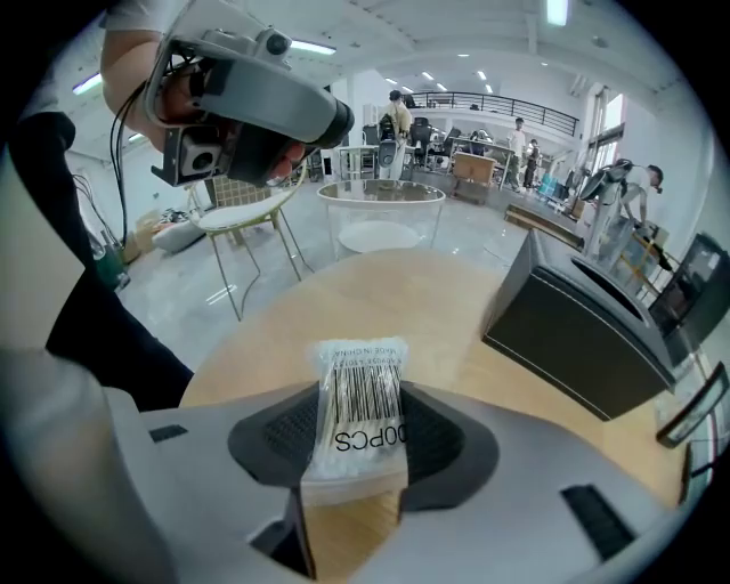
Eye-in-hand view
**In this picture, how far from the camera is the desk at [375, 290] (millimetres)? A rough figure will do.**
220 mm

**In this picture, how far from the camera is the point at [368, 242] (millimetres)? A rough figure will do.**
745 mm

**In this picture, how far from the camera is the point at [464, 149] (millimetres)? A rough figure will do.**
2396 mm

